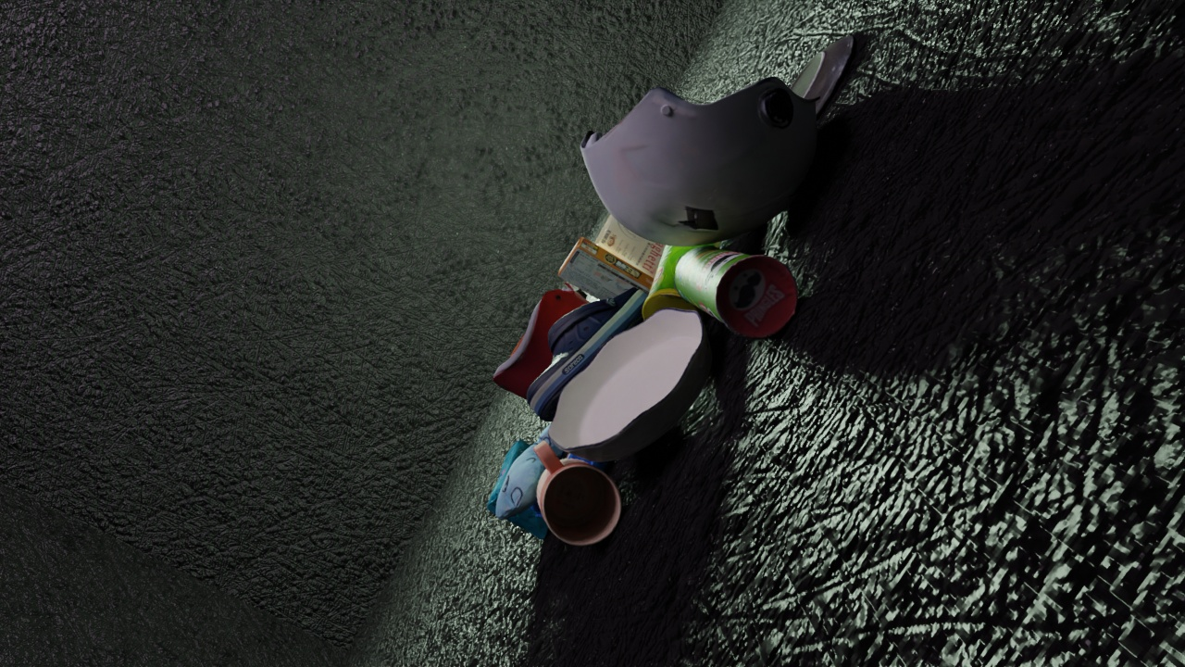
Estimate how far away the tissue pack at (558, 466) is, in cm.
107.3
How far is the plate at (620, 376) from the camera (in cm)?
90.2
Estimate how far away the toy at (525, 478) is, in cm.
105.0
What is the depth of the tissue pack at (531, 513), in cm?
119.5
